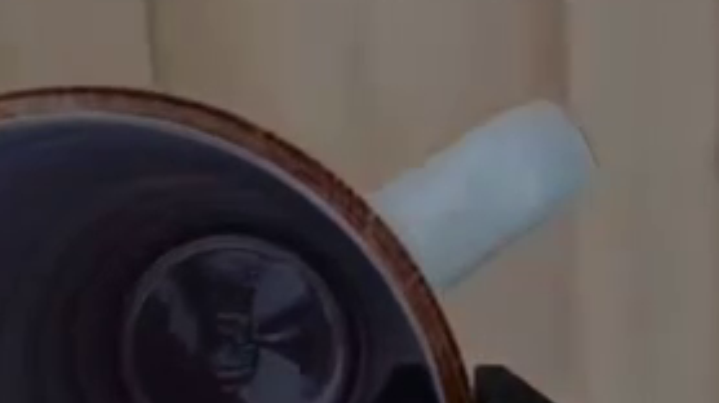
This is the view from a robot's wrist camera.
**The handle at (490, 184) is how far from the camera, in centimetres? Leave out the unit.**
13.6

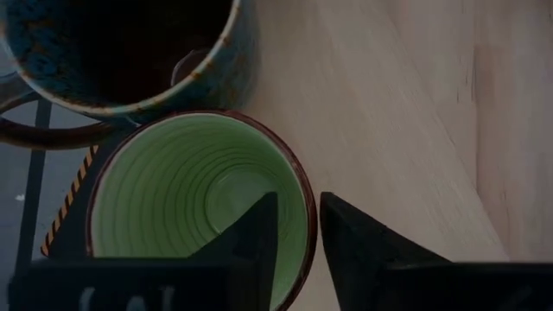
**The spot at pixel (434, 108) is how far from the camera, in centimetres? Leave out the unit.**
19.4

